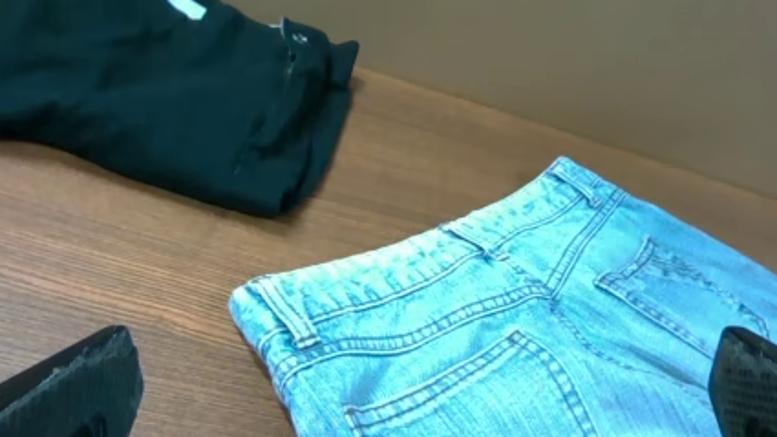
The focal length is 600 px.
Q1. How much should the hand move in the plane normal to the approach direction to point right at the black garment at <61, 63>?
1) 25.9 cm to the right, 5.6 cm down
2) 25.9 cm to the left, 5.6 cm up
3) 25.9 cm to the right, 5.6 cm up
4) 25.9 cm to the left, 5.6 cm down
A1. 4) 25.9 cm to the left, 5.6 cm down

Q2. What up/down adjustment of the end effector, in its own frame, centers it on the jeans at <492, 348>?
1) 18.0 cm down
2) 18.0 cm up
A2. 1) 18.0 cm down

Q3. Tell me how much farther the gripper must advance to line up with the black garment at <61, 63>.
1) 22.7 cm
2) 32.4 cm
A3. 2) 32.4 cm

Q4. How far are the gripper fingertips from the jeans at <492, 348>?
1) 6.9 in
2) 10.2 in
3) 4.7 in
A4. 2) 10.2 in

